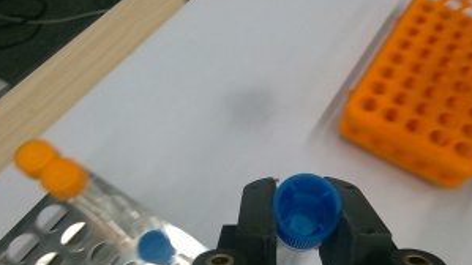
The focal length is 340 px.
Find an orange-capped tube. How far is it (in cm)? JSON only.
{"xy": [37, 153], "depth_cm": 18.5}
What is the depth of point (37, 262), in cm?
21.2
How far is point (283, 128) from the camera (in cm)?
35.0
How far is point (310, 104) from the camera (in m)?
0.364
